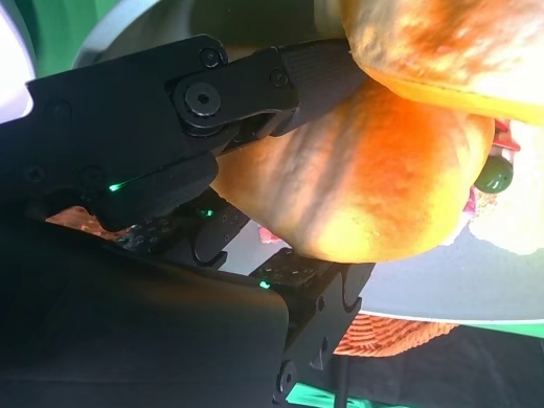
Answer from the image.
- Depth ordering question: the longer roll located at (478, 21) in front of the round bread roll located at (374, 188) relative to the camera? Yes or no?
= Yes
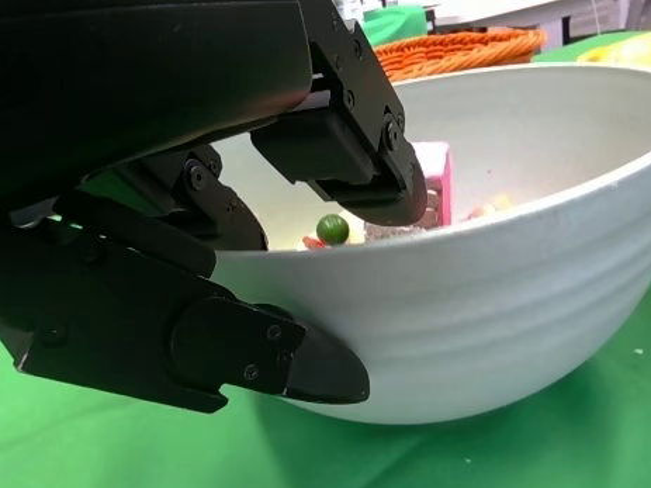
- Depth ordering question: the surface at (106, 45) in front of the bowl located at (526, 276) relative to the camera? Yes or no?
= Yes
